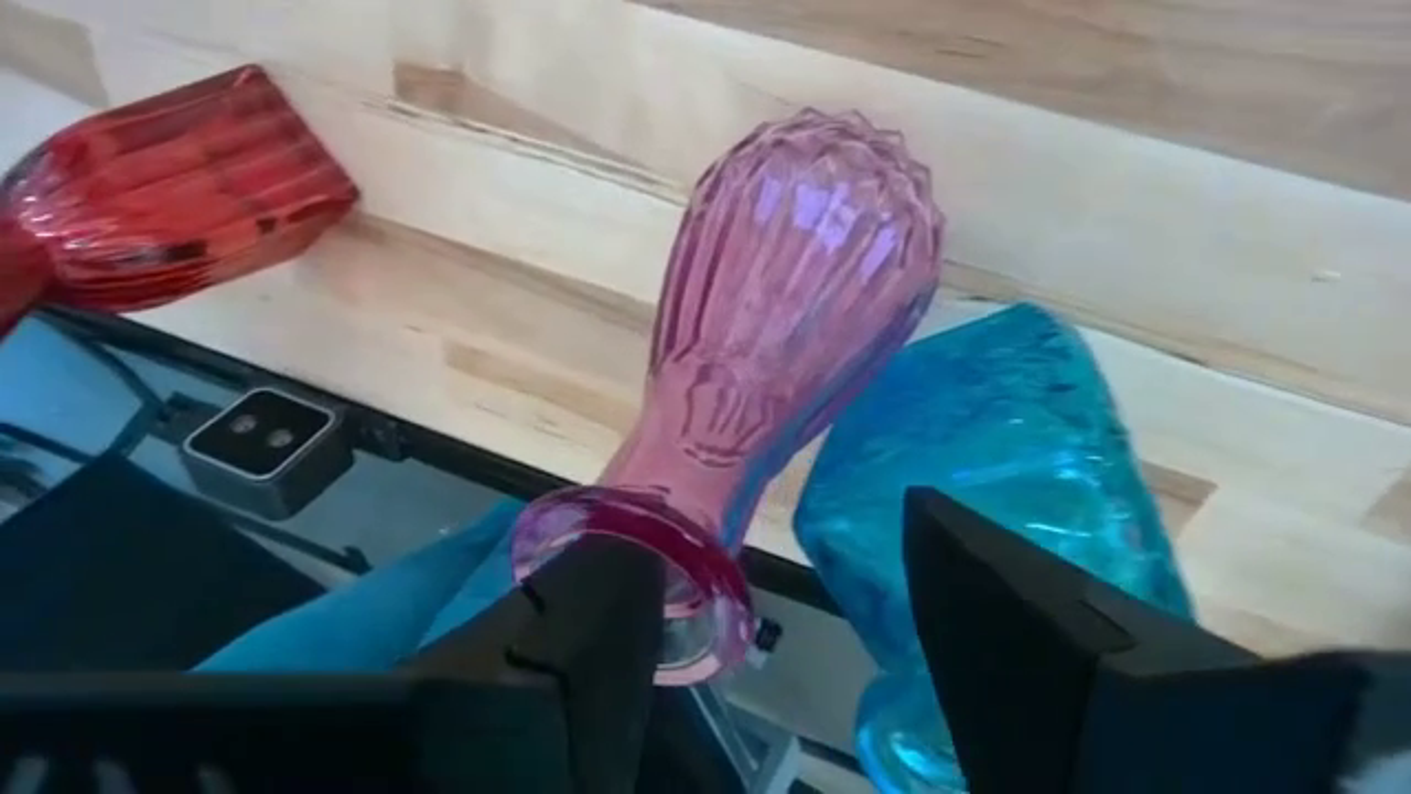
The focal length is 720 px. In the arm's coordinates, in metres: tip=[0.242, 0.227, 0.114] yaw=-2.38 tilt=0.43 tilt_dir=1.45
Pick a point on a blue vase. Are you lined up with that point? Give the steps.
Blue vase: pixel (982, 420)
Going straight down, the gripper lands at: (900, 224)
Error right in the picture ≈ 0.029 m
Error up in the picture ≈ -0.012 m
Picture right, in the arm's axes = (cos(yaw), sin(yaw)) = (cos(-2.38), sin(-2.38)) = (-0.724, -0.690)
Picture up, in the arm's axes = (-sin(yaw), cos(yaw)) = (0.690, -0.724)
Move = error right × picture right + error up × picture up = 0.029 × (-0.724, -0.690) + (-0.012) × (0.690, -0.724) = (-0.029, -0.011) m
Target = tip + move = (0.242, 0.227) + (-0.029, -0.011) = (0.213, 0.216) m
Distance to move = √((-0.029)² + (-0.011)²) = 0.031 m
Lined up (within 0.02 m)? 0.031 ≥ 0.02, so no
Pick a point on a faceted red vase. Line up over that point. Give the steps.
Faceted red vase: pixel (184, 190)
Going straight down, the gripper lands at: (900, 224)
Error right in the picture ≈ -0.202 m
Error up in the picture ≈ 0.004 m
Picture right, in the arm's axes = (cos(yaw), sin(yaw)) = (cos(-2.38), sin(-2.38)) = (-0.724, -0.690)
Picture up, in the arm's axes = (-sin(yaw), cos(yaw)) = (0.690, -0.724)
Move = error right × picture right + error up × picture up = -0.202 × (-0.724, -0.690) + 0.004 × (0.690, -0.724) = (0.149, 0.136) m
Target = tip + move = (0.242, 0.227) + (0.149, 0.136) = (0.391, 0.363) m
Distance to move = √(0.149² + 0.136²) = 0.202 m
Lined up already (within 0.02 m)? 0.202 ≥ 0.02, so no
